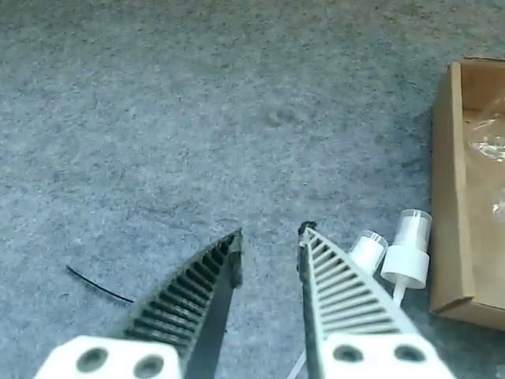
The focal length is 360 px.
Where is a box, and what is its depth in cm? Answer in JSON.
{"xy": [450, 197], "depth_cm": 18.9}
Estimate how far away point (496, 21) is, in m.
0.296
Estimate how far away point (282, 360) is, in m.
0.189
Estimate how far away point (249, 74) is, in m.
0.290
